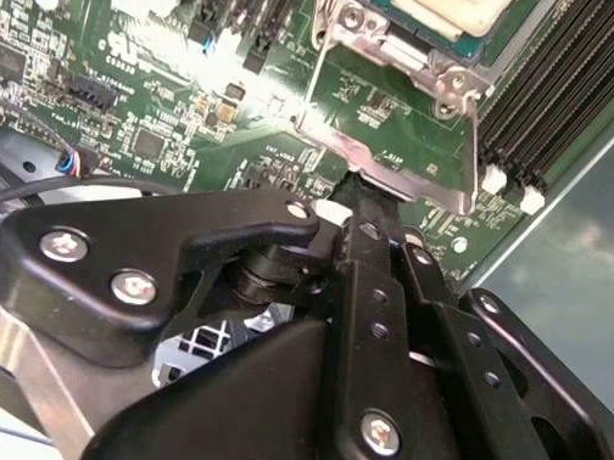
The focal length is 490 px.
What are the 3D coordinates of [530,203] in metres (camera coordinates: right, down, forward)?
(0.092, -0.011, 0.194)

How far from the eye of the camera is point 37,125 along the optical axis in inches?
8.10

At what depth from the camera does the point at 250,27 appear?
0.556 ft

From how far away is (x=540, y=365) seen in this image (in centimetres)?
10.2

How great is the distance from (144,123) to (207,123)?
0.087 feet

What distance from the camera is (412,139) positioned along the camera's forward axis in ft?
0.654

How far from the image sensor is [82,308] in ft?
0.214

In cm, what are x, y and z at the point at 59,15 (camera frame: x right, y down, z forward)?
(-9.1, -7.9, 18.0)

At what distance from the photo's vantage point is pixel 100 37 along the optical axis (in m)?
0.183

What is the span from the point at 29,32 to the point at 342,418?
0.623 ft

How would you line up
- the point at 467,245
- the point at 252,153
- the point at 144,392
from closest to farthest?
the point at 144,392 < the point at 252,153 < the point at 467,245

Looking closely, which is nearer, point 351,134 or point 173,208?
point 173,208

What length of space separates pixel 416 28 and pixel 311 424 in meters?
0.148

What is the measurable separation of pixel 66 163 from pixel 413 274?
0.151m

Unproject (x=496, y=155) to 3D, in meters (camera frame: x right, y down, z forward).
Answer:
(0.077, -0.030, 0.193)

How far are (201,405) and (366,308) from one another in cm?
3.5

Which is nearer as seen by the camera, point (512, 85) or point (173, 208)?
point (173, 208)

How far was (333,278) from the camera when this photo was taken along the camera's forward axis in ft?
0.333

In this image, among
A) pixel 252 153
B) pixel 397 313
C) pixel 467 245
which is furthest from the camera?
pixel 467 245

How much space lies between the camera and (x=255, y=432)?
6.2cm

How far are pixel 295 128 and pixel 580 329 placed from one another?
17.1 centimetres

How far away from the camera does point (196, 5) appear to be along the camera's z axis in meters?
0.169

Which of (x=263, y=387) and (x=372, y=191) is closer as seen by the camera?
(x=263, y=387)
